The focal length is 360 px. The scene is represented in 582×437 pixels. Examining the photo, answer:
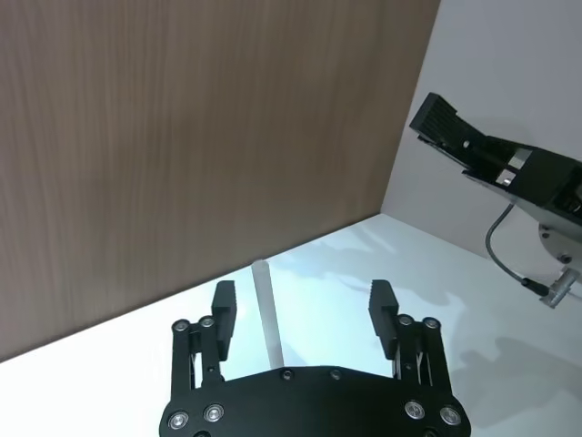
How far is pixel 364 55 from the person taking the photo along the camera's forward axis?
547 mm

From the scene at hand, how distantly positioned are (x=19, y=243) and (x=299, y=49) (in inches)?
14.34

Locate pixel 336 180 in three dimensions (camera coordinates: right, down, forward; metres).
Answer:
(0.084, -0.072, 0.649)

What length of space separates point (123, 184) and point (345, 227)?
1.633ft

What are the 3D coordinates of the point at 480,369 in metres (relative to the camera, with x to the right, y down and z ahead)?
(0.232, 0.181, 0.432)

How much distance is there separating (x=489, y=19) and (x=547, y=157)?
1.918 feet

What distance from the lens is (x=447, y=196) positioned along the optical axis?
730 millimetres

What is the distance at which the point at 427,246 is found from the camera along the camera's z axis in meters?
0.73

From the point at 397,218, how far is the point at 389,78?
0.32 m

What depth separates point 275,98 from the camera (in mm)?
451

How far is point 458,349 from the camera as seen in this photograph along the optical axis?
0.46 m

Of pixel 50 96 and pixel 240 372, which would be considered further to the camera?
pixel 240 372

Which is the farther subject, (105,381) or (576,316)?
(576,316)

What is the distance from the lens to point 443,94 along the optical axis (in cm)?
68.5

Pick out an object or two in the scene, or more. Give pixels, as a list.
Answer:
- straw (268,312)

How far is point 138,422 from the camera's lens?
297 millimetres

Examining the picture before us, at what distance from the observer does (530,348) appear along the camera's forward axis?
0.49 m

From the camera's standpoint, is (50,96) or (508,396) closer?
(50,96)
